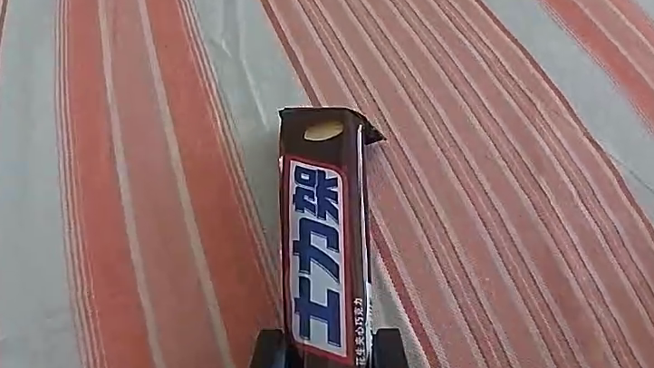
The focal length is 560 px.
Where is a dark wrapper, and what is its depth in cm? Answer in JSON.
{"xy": [321, 143], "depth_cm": 13.3}
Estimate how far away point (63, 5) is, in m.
0.205
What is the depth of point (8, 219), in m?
0.147
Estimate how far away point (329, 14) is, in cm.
19.9
